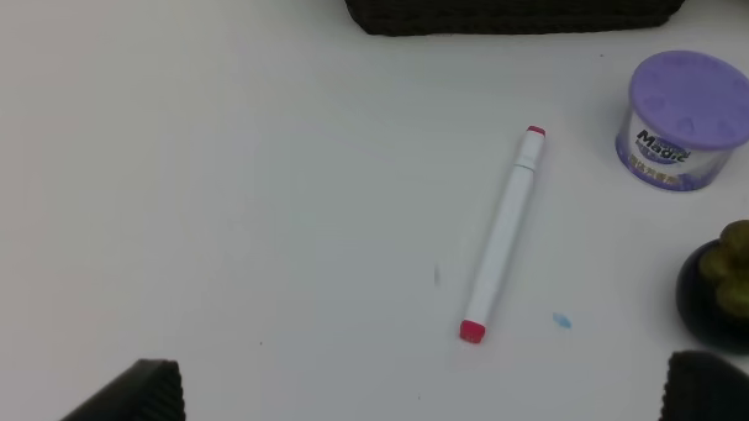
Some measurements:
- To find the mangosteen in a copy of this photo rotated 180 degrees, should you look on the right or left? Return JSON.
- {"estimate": "left"}
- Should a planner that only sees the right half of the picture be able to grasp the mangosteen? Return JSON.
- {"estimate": "yes"}
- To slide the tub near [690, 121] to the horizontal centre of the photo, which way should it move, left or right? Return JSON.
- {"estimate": "left"}
